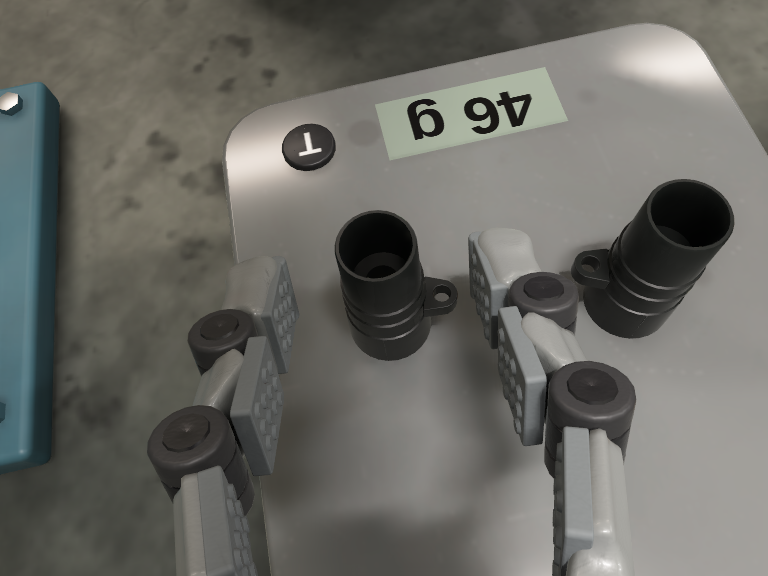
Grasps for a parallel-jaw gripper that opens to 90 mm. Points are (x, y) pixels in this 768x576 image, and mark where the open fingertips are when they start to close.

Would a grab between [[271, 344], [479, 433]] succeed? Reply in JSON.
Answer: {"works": false, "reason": "slips"}

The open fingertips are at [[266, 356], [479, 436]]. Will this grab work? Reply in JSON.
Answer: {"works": false, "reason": "slips"}

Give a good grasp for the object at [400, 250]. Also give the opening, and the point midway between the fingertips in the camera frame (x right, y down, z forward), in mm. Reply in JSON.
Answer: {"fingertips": [[368, 382], [429, 240]], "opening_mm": 42, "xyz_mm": [4, 5, 155]}

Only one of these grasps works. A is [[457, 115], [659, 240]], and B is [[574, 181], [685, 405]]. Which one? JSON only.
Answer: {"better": "B", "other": "finger_hits_object"}

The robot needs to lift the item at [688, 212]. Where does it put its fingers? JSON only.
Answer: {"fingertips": [[604, 211], [651, 356]]}

